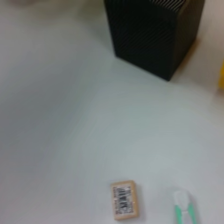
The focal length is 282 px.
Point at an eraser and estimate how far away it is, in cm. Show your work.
Location: (124, 200)
Edges: (112, 201), (137, 198)
Apparent size = sqrt((137 - 112)^2 + (201 - 198)^2) = 25 px
Real size ≈ 2.3 cm
Depth = focal length * real size / apparent size = 282 * 2.3 / 25 = 25.9 cm
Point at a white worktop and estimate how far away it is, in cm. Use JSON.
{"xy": [64, 117], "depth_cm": 30.3}
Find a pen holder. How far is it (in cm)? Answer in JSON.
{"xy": [152, 32], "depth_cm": 25.2}
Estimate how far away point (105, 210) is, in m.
0.264
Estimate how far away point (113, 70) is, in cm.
32.2
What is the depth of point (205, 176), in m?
0.270
